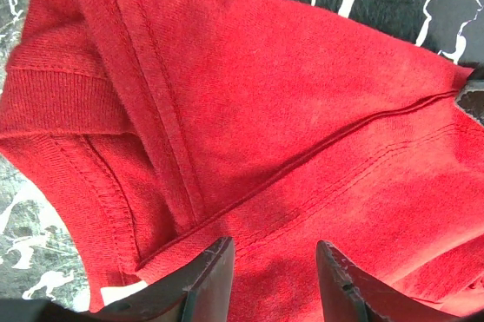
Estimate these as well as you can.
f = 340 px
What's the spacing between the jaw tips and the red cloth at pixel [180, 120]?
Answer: The gap is 0.066 meters.
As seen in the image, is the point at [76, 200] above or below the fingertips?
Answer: In the image, the point at [76, 200] is above the fingertips.
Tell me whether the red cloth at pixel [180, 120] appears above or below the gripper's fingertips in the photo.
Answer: In the photo, the red cloth at pixel [180, 120] is above the gripper's fingertips.
